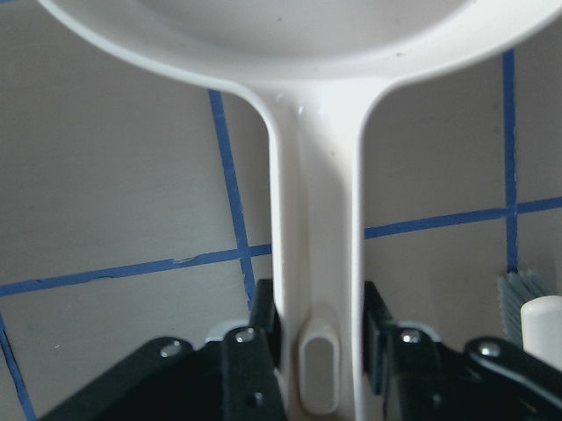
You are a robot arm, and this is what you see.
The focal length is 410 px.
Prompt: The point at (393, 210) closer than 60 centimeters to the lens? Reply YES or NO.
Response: YES

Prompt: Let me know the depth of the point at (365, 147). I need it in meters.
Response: about 0.336 meters

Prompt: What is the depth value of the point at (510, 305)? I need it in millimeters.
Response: about 363 millimeters

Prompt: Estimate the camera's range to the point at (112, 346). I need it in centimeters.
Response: about 36.2 centimeters

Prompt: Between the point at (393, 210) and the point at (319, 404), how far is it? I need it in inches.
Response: about 9.1 inches

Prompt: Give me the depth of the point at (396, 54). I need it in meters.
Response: about 0.165 meters

